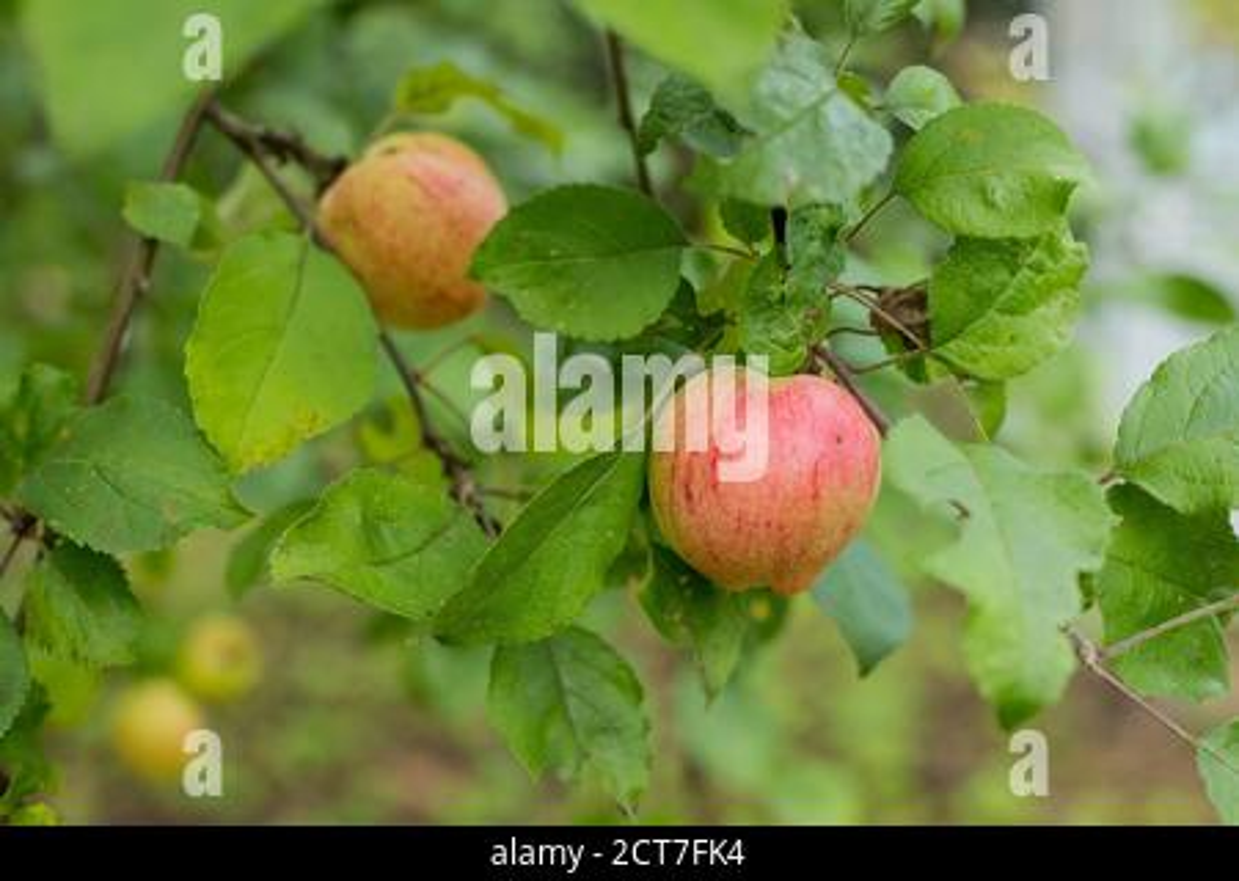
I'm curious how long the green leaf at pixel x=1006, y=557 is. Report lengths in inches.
3.1 in
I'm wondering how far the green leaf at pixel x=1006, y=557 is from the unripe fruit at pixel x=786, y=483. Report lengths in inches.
3.6 in
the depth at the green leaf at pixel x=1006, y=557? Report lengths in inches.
24.1 in
